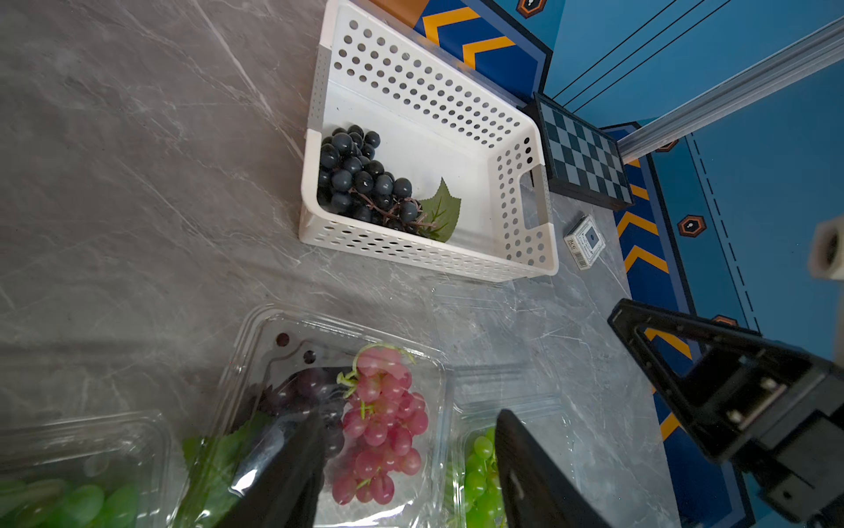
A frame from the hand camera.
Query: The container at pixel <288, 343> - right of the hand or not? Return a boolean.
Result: false
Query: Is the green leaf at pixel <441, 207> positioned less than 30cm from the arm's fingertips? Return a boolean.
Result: true
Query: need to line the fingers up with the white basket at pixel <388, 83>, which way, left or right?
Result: left
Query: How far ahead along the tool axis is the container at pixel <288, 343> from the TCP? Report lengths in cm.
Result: around 8.0cm
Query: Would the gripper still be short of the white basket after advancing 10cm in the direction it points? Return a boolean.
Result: true
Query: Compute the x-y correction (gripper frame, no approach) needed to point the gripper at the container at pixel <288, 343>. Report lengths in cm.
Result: left: 7.7cm, down: 3.8cm
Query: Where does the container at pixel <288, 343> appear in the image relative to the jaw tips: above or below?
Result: above
